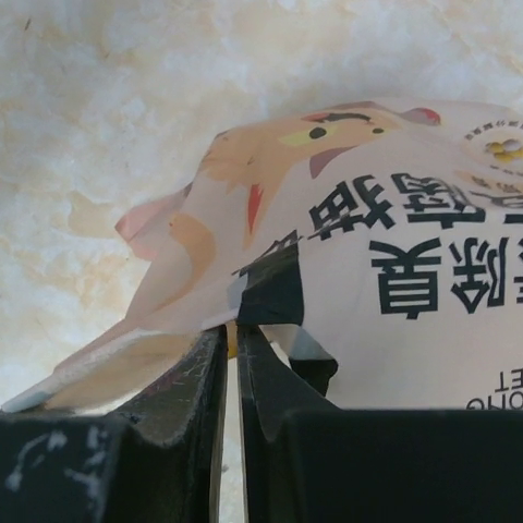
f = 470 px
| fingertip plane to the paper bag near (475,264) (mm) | 11 |
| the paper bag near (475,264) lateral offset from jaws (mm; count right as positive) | +74 |
